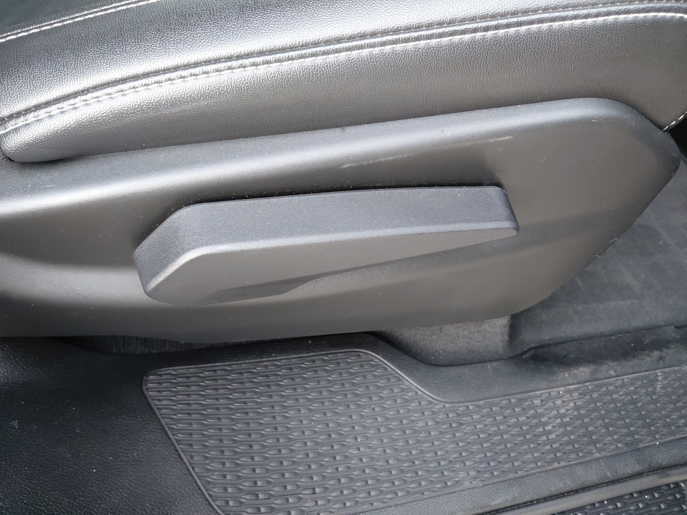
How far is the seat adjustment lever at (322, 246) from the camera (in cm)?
28.8
